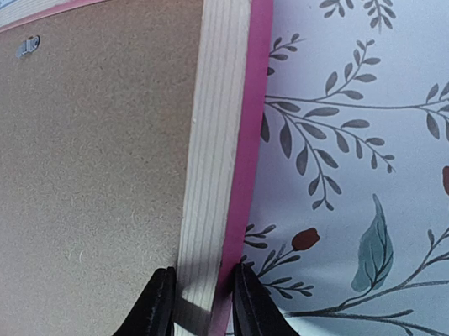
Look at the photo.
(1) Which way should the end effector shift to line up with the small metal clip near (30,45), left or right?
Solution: left
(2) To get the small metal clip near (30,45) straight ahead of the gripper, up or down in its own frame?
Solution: up
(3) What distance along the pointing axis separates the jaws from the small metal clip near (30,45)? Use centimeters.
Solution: 9.2
